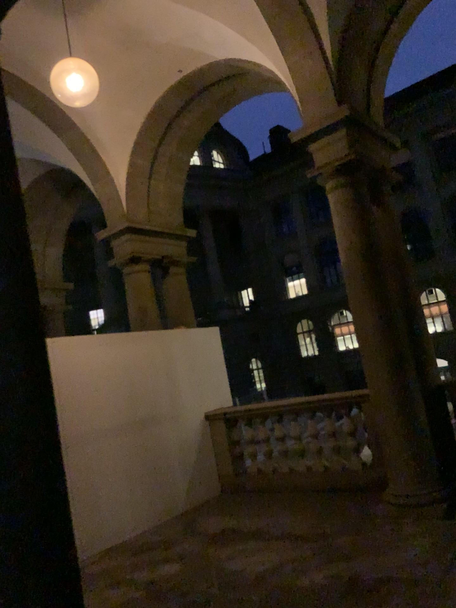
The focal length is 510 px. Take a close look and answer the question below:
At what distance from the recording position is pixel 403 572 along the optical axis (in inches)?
126

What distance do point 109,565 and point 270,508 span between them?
1601 mm

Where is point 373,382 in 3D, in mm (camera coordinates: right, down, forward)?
(1266, 737, 4410)

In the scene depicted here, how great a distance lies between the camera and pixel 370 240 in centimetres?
459

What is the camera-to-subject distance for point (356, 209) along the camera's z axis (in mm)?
4609

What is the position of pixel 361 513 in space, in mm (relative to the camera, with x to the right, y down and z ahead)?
(1142, 1835, 4328)

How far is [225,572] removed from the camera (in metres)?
3.70

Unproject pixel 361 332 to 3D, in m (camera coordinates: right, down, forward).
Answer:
(1.19, 0.31, 4.50)

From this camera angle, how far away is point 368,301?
447 cm

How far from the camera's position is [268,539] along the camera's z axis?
420 centimetres

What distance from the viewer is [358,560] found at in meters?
3.46

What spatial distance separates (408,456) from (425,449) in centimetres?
15

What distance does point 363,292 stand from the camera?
449 centimetres

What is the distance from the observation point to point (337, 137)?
4621 millimetres
